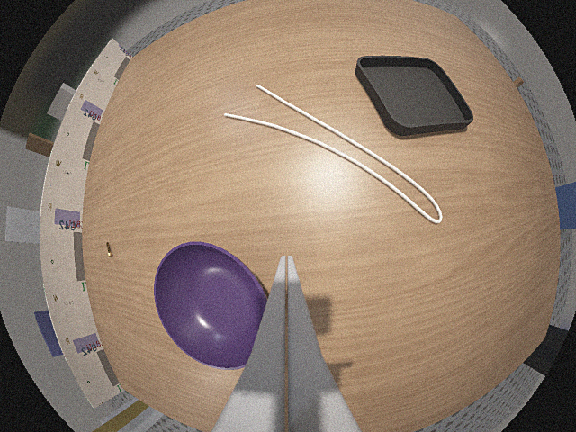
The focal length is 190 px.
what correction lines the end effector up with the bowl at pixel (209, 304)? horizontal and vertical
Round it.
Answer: 10 centimetres left; 13 centimetres down
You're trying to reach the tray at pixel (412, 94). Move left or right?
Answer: right
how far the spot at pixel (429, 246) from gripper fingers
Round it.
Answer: 18 centimetres
